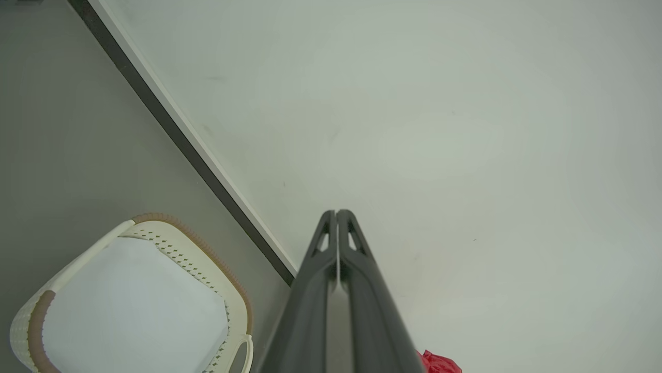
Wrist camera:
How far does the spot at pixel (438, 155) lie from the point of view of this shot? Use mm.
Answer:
Approx. 562 mm.
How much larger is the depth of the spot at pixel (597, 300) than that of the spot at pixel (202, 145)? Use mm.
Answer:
Approx. 111 mm.
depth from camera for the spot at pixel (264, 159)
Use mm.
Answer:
Approx. 630 mm.
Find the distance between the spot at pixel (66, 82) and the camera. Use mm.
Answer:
Approx. 438 mm.
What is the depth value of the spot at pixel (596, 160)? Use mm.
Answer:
Approx. 518 mm.
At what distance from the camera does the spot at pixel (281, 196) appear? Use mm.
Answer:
Approx. 688 mm.
